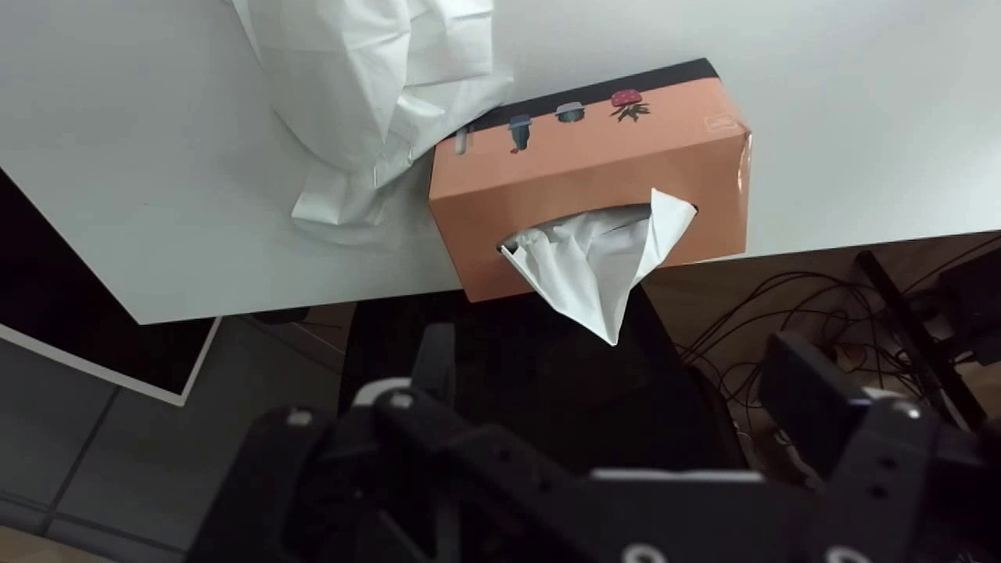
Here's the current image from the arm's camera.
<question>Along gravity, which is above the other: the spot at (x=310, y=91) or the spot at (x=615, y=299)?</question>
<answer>spot at (x=615, y=299)</answer>
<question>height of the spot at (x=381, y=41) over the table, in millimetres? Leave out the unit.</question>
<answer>51</answer>
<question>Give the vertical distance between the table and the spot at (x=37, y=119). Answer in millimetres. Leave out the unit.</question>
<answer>0</answer>
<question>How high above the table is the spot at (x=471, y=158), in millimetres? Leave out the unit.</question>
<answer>81</answer>
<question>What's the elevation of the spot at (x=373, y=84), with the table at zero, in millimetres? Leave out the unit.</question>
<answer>58</answer>
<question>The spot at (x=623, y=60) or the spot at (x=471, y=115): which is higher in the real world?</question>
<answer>spot at (x=471, y=115)</answer>
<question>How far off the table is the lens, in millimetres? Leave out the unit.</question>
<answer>475</answer>
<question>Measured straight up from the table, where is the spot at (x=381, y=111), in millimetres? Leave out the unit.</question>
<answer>60</answer>
